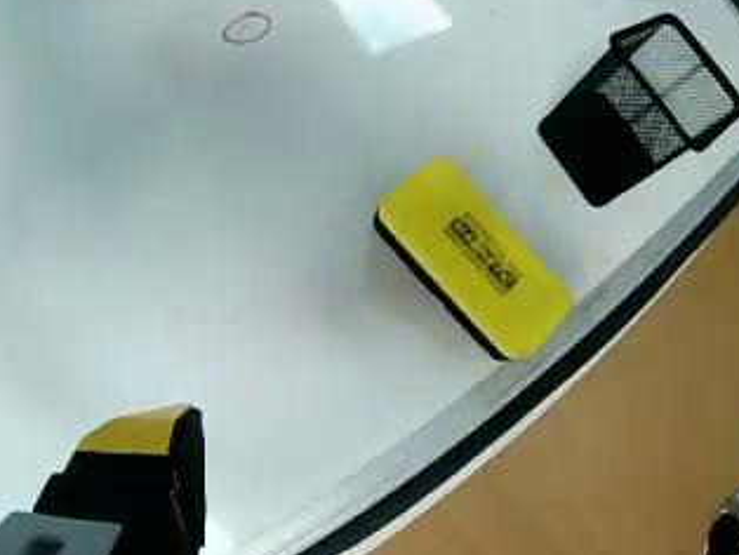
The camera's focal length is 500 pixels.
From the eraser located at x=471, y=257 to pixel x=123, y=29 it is 267 mm.
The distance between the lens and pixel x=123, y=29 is 272 mm.
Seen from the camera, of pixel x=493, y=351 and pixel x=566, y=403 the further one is pixel x=566, y=403.
